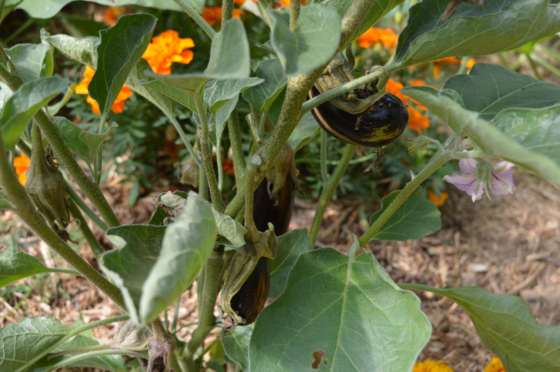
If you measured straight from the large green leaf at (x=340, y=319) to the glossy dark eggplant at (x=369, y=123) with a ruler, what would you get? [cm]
15.2 cm
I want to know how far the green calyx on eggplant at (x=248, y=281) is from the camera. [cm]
48.9 cm.
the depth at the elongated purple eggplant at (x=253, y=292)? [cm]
Approximately 49.3 cm.
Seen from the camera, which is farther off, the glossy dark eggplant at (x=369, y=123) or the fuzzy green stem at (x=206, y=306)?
I think the fuzzy green stem.
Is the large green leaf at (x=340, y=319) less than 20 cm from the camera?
no
